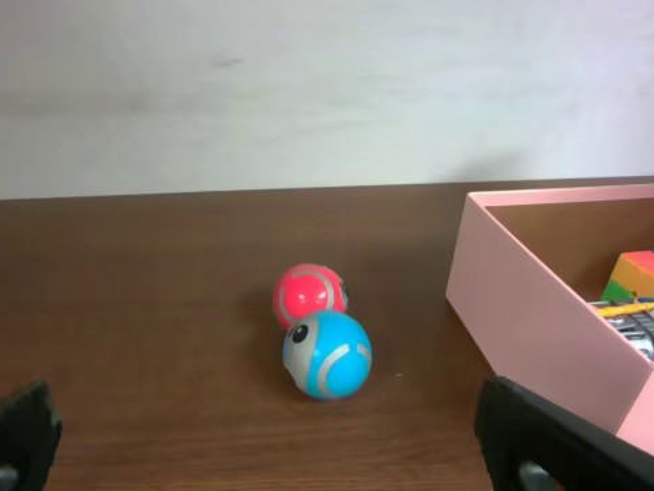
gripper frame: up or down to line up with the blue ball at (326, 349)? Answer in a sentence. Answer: Move the gripper down.
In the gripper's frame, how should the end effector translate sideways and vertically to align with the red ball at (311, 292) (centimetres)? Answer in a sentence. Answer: It's 3.0 cm right and 10.3 cm down in the gripper's frame.
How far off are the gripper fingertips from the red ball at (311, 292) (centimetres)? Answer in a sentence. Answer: It measures 23.5 cm.
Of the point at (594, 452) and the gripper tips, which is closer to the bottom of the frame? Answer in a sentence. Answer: The point at (594, 452) is nearer the bottom of the frame than the gripper tips.
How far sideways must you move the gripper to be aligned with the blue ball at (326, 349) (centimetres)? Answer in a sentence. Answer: I'd say 3.5 cm right.
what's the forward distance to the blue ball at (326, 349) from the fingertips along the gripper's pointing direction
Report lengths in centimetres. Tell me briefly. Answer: Roughly 14.8 cm.
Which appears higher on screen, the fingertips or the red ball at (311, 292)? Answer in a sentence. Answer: In the camera image, the red ball at (311, 292) appears higher than the fingertips.
